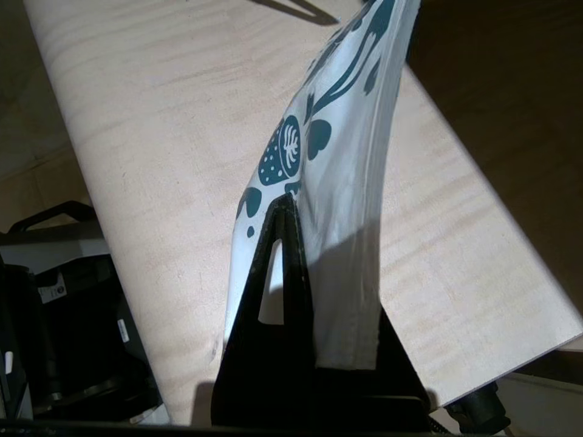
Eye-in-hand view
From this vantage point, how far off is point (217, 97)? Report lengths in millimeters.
Point (217, 97) sits about 236 millimeters away.
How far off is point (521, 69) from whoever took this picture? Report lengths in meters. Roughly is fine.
0.24 meters, roughly.
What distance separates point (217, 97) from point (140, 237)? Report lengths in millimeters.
About 95 millimeters.
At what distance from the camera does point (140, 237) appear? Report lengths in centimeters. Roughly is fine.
The depth is 21 centimeters.
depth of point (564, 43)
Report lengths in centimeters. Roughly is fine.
Estimated at 25 centimeters.
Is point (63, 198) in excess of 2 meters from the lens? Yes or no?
no
